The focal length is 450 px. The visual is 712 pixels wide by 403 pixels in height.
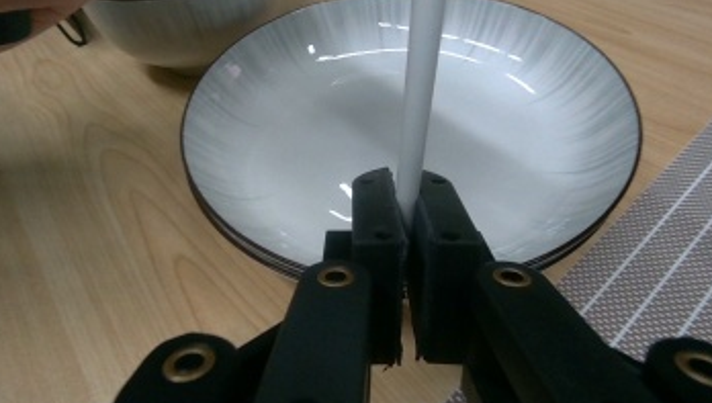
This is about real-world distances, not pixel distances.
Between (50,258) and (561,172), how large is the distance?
215 mm

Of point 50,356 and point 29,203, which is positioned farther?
point 29,203

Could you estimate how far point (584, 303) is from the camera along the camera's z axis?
0.520ft

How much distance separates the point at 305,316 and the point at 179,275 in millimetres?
133

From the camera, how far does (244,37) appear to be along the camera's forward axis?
21.6cm

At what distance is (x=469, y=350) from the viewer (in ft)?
0.262

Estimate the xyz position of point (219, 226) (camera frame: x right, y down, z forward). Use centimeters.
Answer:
(-4.5, 0.8, 14.6)

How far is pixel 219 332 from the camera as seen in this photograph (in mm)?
161

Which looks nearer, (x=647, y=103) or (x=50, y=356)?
(x=50, y=356)

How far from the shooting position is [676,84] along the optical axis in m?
0.234

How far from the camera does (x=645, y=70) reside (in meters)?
0.243

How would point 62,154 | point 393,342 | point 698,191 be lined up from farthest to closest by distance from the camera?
point 62,154
point 698,191
point 393,342

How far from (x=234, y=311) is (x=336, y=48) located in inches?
5.88

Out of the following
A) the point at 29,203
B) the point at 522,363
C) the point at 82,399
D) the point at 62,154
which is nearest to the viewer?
the point at 522,363

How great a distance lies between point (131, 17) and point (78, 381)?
164 millimetres

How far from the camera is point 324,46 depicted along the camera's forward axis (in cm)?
23.9

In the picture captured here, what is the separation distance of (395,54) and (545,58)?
7.6 centimetres

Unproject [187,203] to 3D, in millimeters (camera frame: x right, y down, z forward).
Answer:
(-77, 1, 203)

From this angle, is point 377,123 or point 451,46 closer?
point 377,123

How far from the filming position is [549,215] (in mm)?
161

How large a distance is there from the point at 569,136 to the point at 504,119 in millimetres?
31

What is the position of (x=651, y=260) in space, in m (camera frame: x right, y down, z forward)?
(0.111, 0.022, 0.167)

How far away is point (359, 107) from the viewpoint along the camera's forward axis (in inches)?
8.75
